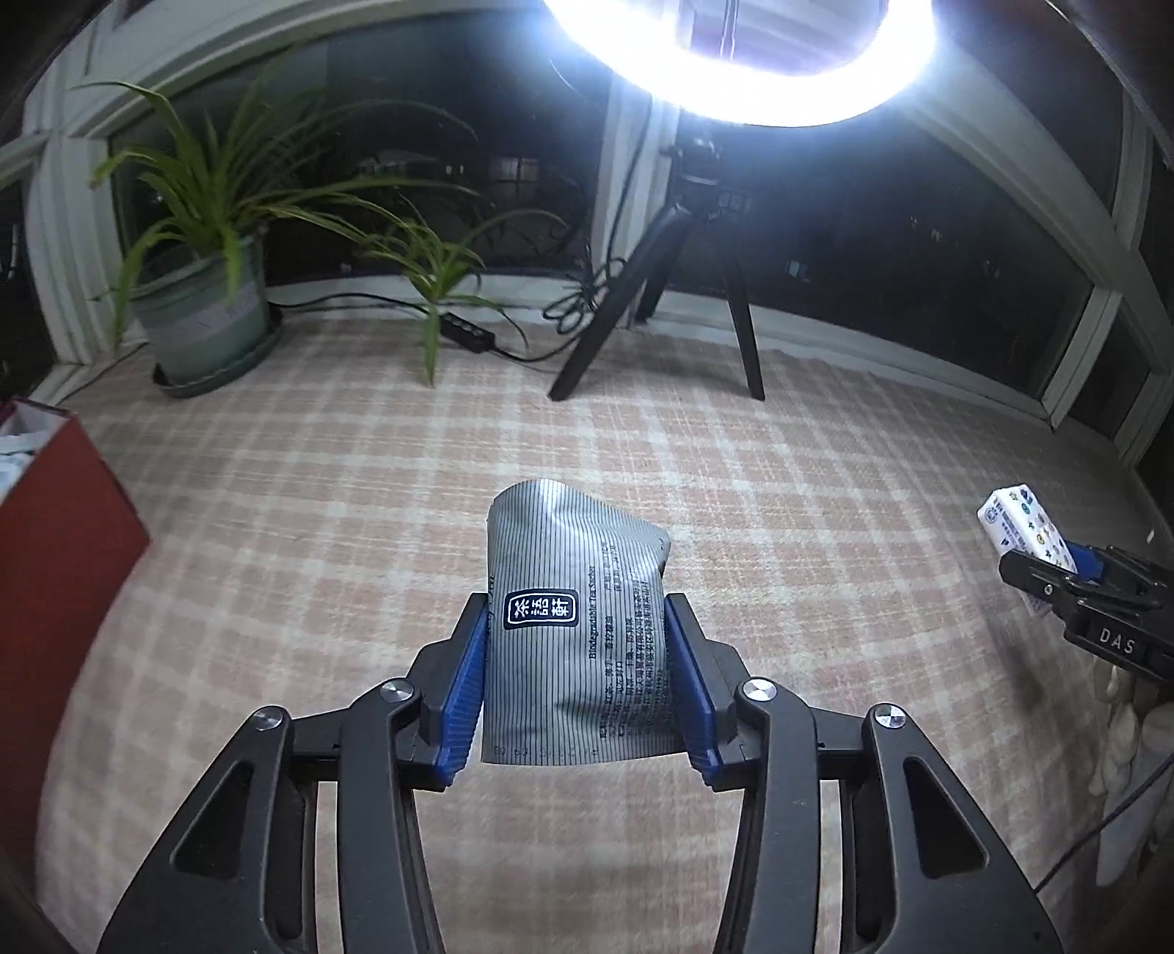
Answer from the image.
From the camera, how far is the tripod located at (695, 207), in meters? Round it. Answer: About 0.24m.
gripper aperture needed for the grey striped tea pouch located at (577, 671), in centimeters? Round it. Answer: About 4cm.
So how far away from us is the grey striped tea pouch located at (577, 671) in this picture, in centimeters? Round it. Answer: About 9cm.
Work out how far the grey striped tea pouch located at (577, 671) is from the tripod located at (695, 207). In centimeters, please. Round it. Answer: About 27cm.
